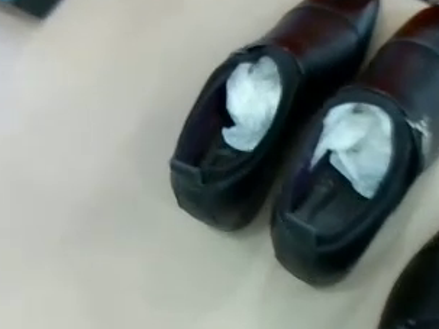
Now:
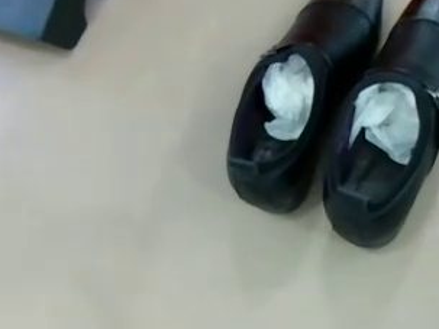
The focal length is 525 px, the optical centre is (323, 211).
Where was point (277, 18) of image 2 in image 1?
[260, 19]
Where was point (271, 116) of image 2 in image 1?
[231, 122]
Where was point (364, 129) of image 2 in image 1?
[329, 152]
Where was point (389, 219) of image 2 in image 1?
[339, 256]
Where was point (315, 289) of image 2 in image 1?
[248, 319]
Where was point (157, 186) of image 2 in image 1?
[100, 178]
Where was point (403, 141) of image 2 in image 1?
[370, 172]
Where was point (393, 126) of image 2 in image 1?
[362, 154]
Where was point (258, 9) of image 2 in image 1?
[242, 7]
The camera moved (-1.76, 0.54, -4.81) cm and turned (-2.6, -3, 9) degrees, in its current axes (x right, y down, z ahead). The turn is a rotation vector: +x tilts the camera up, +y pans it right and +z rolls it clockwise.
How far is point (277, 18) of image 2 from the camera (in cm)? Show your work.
Match in image 1: (260, 19)
Lens distortion: too large to triangulate
Estimated depth ≈ 53.8 cm
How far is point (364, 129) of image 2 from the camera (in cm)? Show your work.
Match in image 1: (329, 152)
Lens distortion: small
With the camera's turn undone = (329, 152) rotated by (2.6, 3, -9) degrees = (345, 125)
Disparity in x = 345 - 364 = -19 px
Pixels from centre = 345 - 323 = 22 px
Depth = (focal length * move right - pixels from centre * move ahead) / disparity = (525 * (-1.76) - 22 * (-4.81)) / (-19) = (-924 - (-105.82)) / (-19) = -818.18 / (-19) = 43.1 cm
